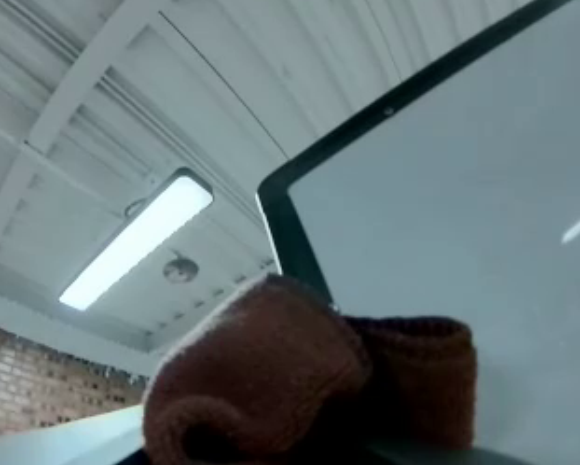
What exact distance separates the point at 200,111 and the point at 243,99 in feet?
0.69

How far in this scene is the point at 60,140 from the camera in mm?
1074

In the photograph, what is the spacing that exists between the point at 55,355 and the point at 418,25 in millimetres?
3036

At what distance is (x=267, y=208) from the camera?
0.18 m

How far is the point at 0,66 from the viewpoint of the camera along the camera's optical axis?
741 millimetres

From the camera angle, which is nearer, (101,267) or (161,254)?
(101,267)

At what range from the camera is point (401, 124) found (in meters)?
0.16

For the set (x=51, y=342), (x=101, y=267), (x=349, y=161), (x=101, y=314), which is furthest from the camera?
(x=101, y=314)

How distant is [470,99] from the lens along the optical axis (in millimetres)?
144

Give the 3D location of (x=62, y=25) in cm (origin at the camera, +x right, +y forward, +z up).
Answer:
(-86.7, 77.0, 87.6)

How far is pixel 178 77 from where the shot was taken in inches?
43.16

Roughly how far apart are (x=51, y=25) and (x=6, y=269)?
69.99 inches

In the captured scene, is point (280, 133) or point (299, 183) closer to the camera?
point (299, 183)

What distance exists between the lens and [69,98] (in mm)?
894

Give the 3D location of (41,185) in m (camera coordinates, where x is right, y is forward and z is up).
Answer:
(-1.332, 1.170, 0.283)

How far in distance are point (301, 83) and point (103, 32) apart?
880 millimetres

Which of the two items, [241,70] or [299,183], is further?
[241,70]

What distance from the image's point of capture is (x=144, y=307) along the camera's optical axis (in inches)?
83.59

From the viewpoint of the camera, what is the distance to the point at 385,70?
4.388 ft

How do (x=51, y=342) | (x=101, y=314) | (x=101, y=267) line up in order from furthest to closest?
1. (x=101, y=314)
2. (x=51, y=342)
3. (x=101, y=267)

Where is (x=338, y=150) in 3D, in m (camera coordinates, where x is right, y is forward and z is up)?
(0.031, 0.175, 0.051)

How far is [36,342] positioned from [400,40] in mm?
2907

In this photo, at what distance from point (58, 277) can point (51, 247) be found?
0.32m
